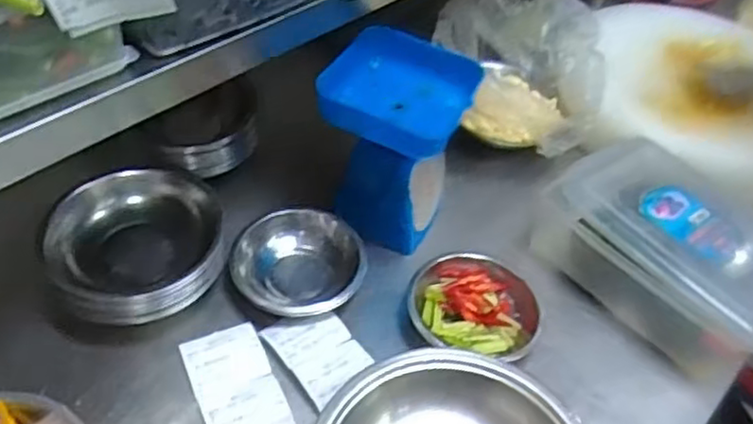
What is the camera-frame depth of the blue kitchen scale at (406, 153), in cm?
81.1
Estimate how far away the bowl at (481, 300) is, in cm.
76.5
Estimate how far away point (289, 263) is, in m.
0.75
